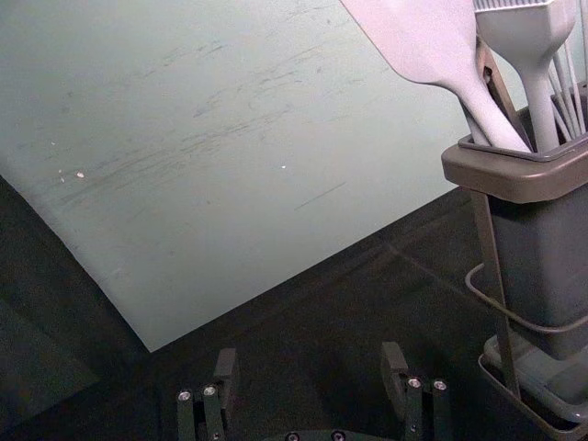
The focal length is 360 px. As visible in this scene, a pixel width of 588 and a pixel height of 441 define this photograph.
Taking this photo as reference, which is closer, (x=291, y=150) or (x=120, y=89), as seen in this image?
(x=120, y=89)

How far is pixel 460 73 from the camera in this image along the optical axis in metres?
0.16

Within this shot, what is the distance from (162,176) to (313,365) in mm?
453

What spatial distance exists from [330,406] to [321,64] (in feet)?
1.90

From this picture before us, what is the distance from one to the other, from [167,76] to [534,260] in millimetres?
591

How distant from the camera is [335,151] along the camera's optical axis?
73.3cm

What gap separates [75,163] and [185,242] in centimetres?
22.6

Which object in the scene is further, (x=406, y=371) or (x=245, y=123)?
(x=245, y=123)

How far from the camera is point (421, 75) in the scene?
0.16 metres

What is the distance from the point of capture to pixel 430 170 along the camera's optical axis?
2.699ft

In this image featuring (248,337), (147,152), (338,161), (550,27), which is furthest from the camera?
(338,161)

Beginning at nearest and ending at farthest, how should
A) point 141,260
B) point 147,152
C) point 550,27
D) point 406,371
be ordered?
point 550,27 → point 406,371 → point 147,152 → point 141,260

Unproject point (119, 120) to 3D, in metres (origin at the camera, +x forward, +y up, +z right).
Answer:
(0.591, 0.155, -0.289)

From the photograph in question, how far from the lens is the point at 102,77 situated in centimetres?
56.5

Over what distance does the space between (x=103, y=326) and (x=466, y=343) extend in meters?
0.59

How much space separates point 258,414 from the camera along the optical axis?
0.30m

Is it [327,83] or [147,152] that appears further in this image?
[327,83]

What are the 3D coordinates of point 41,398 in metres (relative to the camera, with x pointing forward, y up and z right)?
(0.545, -0.279, -0.386)

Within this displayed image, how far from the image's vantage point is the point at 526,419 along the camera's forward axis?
0.23m

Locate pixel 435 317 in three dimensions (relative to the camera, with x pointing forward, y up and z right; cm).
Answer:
(32.0, -9.1, 12.4)

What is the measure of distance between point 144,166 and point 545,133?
60.0cm

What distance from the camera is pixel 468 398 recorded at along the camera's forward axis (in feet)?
0.83

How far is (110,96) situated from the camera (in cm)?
57.7
